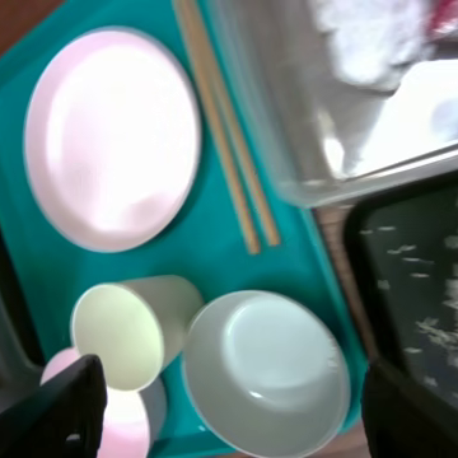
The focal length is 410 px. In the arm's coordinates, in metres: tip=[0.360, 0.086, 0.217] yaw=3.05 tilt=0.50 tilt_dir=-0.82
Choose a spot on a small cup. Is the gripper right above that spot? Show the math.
Small cup: pixel (131, 316)
Where the gripper would land: (348, 248)
Gap right in the image ~ -0.134 m
Gap up in the image ~ -0.045 m
Image right, in the arm's axes = (cos(yaw), sin(yaw)) = (cos(3.05), sin(3.05)) = (-0.996, 0.091)
Image up, in the arm's axes = (-sin(yaw), cos(yaw)) = (-0.091, -0.996)
Move = gap right * image right + gap up * image up = -0.134 * (-0.996, 0.091) + (-0.045) * (-0.091, -0.996) = (0.138, 0.033) m
Target = tip + move = (0.360, 0.086) + (0.138, 0.033) = (0.498, 0.119) m
Length of the move = sqrt(0.138**2 + 0.033**2) = 0.142 m
Lined up (within 0.02 m)? 0.142 >= 0.02, so no
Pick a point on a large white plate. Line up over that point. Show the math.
Large white plate: pixel (112, 135)
Where the gripper would land: (348, 248)
Gap right in the image ~ -0.209 m
Gap up in the image ~ 0.088 m
Image right, in the arm's axes = (cos(yaw), sin(yaw)) = (cos(3.05), sin(3.05)) = (-0.996, 0.091)
Image up, in the arm's axes = (-sin(yaw), cos(yaw)) = (-0.091, -0.996)
Move = gap right * image right + gap up * image up = -0.209 * (-0.996, 0.091) + 0.088 * (-0.091, -0.996) = (0.200, -0.107) m
Target = tip + move = (0.360, 0.086) + (0.200, -0.107) = (0.560, -0.021) m
Length of the move = sqrt(0.200**2 + (-0.107)**2) = 0.227 m
Lined up before the move (within 0.02 m)? 0.227 >= 0.02, so no
